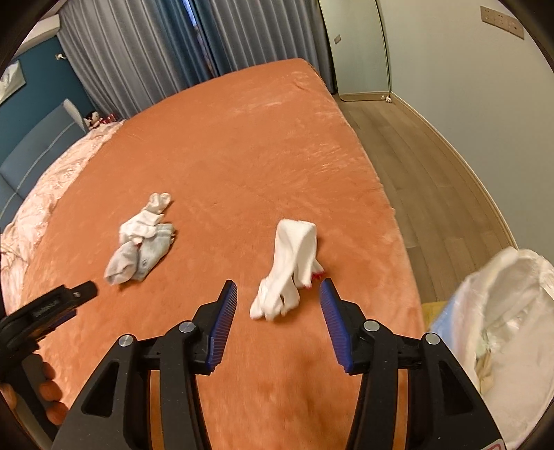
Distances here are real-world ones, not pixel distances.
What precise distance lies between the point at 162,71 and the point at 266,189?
6.447 feet

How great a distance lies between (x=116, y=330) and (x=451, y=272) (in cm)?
96.2

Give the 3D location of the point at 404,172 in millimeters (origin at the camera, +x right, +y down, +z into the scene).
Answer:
(640, -308, 924)

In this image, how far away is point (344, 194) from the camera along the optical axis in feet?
0.90

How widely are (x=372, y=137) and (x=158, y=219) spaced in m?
1.27

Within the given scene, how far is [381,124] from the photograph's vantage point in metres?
1.22

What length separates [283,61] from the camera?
944 millimetres

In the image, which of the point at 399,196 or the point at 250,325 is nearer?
the point at 250,325

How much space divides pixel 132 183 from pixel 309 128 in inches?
18.26

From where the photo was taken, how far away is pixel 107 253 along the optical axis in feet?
1.08

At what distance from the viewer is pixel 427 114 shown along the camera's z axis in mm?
1017

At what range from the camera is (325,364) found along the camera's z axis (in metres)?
0.16

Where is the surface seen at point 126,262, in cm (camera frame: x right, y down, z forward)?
(-22.1, 4.3, 25.3)

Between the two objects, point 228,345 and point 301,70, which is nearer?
point 228,345

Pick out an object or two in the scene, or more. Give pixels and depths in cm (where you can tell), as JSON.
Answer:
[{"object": "bin", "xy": [502, 312]}, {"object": "white sock", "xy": [291, 273], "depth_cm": 17.4}]

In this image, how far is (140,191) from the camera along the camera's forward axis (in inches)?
16.67

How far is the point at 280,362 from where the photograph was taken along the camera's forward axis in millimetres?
173

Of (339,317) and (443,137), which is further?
(443,137)
